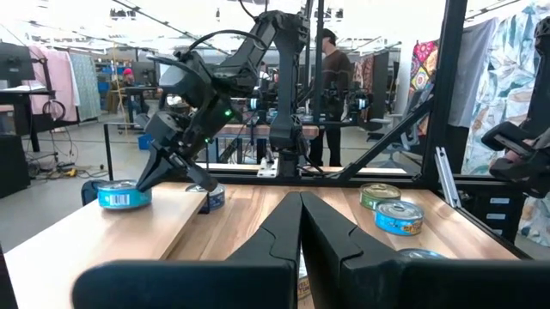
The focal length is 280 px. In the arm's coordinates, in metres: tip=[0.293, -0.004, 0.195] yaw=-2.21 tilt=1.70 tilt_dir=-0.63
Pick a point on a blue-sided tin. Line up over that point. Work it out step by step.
Blue-sided tin: at (400, 215)
Where the gripper would land: below the image
Gap right in the image ≈ 0.209 m
Gap up in the image ≈ 0.359 m
Image right, in the arm's axes = (cos(yaw), sin(yaw)) = (cos(-2.21), sin(-2.21)) = (-0.597, -0.803)
Image up, in the arm's axes = (-sin(yaw), cos(yaw)) = (0.803, -0.597)
Move = gap right · image right + gap up · image up = 0.209 · (-0.597, -0.803) + 0.359 · (0.803, -0.597) = (0.164, -0.382) m
Target = tip + move = (0.293, -0.004) + (0.164, -0.382) = (0.457, -0.386) m
Length of the move = √(0.164² + (-0.382)²) = 0.416 m
Lined up before moving (within 0.02 m)? 0.416 ≥ 0.02, so no
